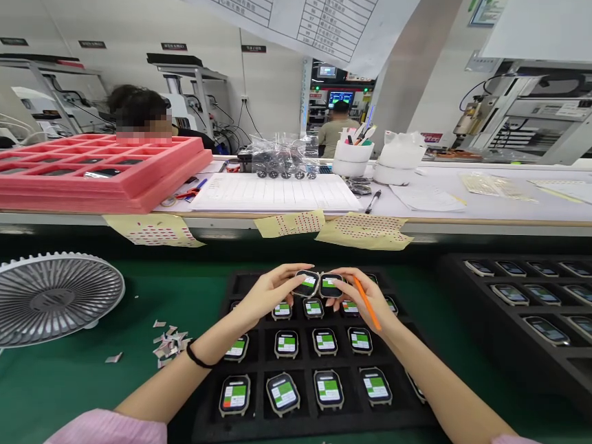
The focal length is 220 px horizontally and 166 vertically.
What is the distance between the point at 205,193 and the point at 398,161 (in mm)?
423

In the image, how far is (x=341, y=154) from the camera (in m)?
0.534

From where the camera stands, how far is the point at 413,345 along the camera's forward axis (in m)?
0.291

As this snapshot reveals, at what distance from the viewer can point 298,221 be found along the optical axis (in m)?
0.390

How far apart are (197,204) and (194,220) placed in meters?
0.037

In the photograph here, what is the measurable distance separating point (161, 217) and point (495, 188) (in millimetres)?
751

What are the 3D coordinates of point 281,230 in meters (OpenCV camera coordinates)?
(-0.027, 0.022, 0.407)

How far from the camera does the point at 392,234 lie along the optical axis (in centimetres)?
42.4

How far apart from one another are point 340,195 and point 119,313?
1.798 feet

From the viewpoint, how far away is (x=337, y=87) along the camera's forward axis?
233.4 cm

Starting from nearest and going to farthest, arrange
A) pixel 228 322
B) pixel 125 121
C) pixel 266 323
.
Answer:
pixel 228 322, pixel 266 323, pixel 125 121

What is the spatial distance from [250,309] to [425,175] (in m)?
0.620

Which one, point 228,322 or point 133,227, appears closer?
point 228,322

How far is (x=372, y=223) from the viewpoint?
1.310ft

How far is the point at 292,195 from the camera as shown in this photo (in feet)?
1.421

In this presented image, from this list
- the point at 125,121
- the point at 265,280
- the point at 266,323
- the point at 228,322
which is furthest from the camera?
the point at 125,121

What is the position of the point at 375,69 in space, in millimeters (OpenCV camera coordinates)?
(80, -205, 221)

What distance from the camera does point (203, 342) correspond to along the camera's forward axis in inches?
10.46

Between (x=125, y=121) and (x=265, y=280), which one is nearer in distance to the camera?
(x=265, y=280)

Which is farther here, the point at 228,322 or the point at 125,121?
the point at 125,121

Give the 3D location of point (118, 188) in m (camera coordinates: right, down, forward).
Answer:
(-0.260, -0.066, 0.312)

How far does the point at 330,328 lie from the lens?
0.394m

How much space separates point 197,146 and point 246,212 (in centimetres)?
34.0
